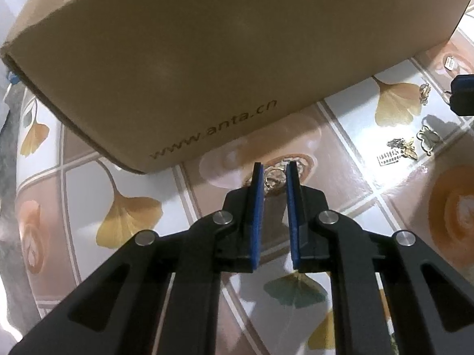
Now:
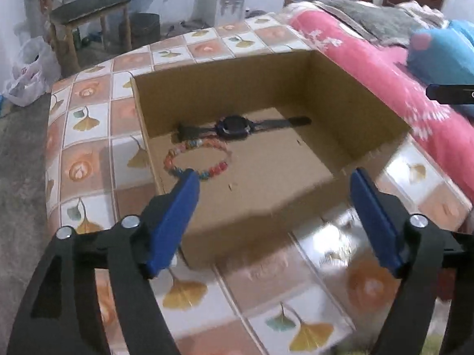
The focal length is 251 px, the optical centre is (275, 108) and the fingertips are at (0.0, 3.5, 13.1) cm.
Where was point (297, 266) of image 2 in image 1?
[337, 166]
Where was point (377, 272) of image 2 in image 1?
out of view
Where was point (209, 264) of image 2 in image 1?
[170, 165]
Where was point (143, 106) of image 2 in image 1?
out of view
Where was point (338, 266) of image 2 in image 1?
[411, 171]
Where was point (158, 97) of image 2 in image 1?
out of view
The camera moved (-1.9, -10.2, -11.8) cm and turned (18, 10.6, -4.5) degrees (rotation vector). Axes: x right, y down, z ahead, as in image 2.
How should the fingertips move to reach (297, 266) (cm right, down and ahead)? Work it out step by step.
Match in image 1: (337, 166)
Lens distortion: too large to triangulate
Depth ~ 24.5 cm
Right of the camera ~ 2.4 cm
Down from the camera ~ 18.0 cm
Offset = (right, down, depth) - fingertips = (2.4, 18.0, 24.5) - (0.0, 3.5, 13.1) = (2.4, 14.5, 11.4) cm
Is that point where the fingertips would close? no
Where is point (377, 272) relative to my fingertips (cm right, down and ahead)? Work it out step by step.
Match in image 1: out of view, so can't triangulate
Depth ~ 24.3 cm
Right of the camera ~ 12.7 cm
Down from the camera ~ 20.4 cm
Offset = (right, down, depth) - fingertips = (12.7, 20.4, 24.3) - (0.0, 3.5, 13.1) = (12.7, 16.9, 11.2) cm
Is that point where the fingertips would close? no
